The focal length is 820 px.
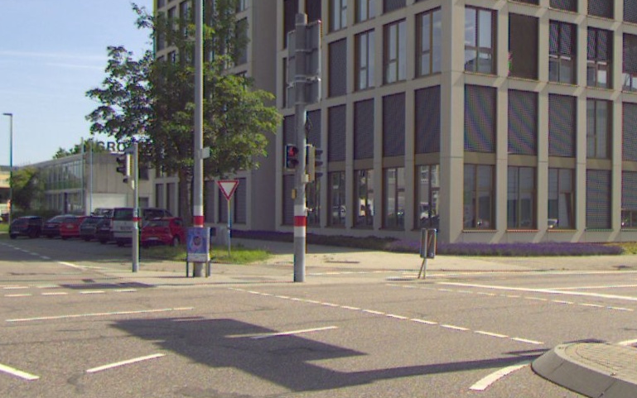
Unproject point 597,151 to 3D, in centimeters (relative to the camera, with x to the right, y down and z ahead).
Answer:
(1456, -236, 4248)

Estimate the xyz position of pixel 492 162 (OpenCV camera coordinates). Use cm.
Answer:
(823, -164, 3848)

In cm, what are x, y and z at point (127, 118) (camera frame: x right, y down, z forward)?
(-768, -311, 3293)

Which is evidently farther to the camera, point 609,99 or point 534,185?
point 609,99

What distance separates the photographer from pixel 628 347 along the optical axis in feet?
24.6

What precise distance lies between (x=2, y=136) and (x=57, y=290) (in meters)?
49.2

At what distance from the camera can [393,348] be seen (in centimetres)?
833

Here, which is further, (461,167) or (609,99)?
(609,99)

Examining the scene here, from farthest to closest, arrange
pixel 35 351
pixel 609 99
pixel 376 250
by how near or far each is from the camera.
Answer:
pixel 609 99 → pixel 376 250 → pixel 35 351

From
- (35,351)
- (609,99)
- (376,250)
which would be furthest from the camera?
(609,99)

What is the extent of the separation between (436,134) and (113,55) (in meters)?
14.9

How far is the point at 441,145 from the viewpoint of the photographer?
122 ft

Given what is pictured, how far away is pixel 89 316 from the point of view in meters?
10.7

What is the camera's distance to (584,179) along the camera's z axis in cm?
4200

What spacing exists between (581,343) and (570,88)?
35737 millimetres

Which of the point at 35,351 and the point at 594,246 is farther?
the point at 594,246

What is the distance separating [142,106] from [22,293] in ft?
62.8

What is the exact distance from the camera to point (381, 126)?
41584 mm

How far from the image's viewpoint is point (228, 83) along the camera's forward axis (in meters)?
31.3

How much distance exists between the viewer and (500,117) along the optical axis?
38711 millimetres

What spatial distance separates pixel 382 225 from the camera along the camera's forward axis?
41361 millimetres

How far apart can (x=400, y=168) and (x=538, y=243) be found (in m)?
8.31

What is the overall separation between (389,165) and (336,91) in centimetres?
602
